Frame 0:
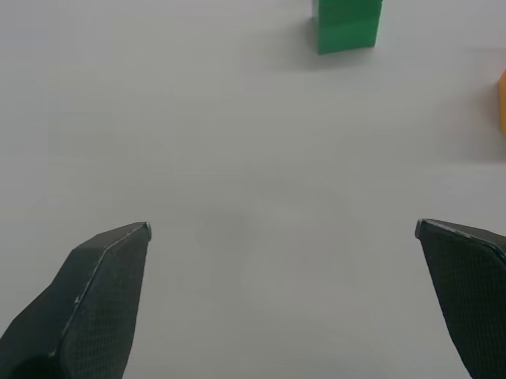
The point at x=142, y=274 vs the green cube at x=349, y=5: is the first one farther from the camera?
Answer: No.
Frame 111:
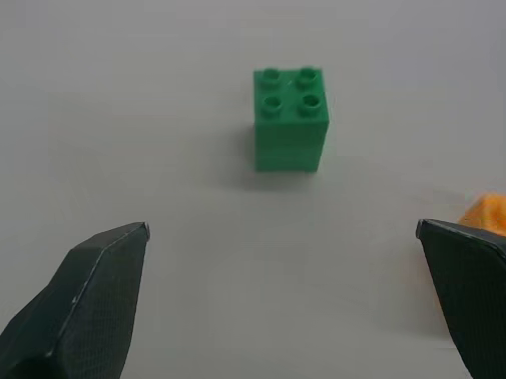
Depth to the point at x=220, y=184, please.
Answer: 179 millimetres.
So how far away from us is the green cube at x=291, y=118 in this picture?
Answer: 156 millimetres.
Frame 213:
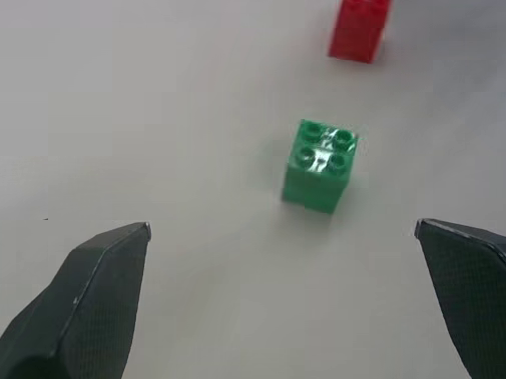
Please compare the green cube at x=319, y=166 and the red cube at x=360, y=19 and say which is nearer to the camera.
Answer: The green cube.
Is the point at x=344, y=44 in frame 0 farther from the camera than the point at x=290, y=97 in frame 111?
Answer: Yes.
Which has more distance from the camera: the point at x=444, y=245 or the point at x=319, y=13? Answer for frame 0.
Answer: The point at x=319, y=13.
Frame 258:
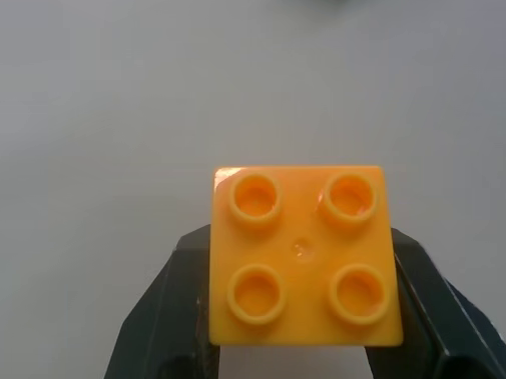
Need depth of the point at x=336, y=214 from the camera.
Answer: 71 millimetres.
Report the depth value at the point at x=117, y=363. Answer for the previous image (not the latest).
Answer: 74 millimetres.
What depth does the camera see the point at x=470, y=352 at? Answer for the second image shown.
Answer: 78 millimetres.
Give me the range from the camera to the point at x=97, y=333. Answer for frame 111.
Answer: 66 millimetres.
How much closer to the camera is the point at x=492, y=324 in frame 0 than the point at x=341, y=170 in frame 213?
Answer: 123 millimetres.
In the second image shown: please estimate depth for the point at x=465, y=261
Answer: 80 millimetres.
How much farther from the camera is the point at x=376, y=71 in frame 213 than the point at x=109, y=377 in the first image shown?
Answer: 204 millimetres.
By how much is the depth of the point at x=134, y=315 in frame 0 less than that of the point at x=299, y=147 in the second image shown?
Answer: 83 millimetres.
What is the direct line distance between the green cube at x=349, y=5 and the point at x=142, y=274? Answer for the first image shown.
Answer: 152 millimetres.
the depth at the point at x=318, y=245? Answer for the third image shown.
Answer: 204 millimetres.
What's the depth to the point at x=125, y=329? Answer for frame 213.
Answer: 79 millimetres.
